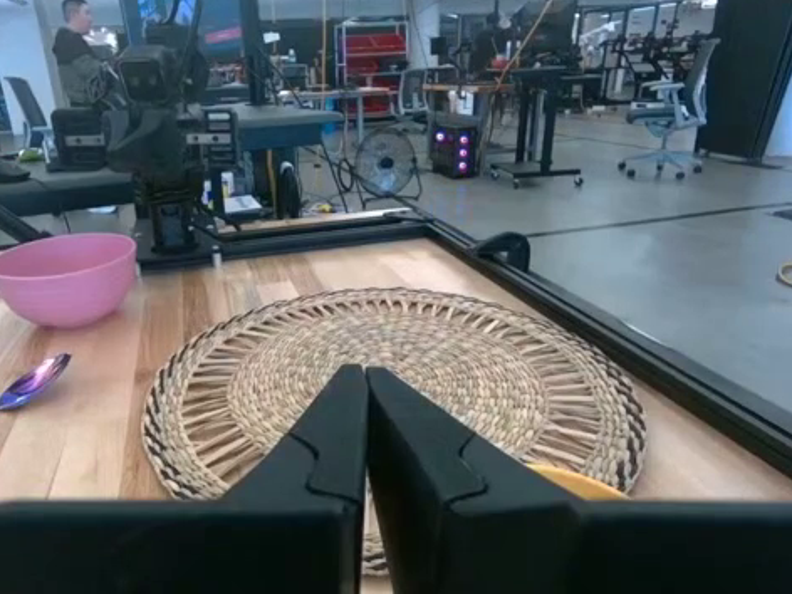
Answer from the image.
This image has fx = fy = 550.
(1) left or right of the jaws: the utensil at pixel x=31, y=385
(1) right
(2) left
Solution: (2) left
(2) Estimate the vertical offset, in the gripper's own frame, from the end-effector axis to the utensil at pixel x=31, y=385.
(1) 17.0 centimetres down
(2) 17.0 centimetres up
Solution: (1) 17.0 centimetres down
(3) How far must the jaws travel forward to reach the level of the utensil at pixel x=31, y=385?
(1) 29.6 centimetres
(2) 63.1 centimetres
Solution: (1) 29.6 centimetres
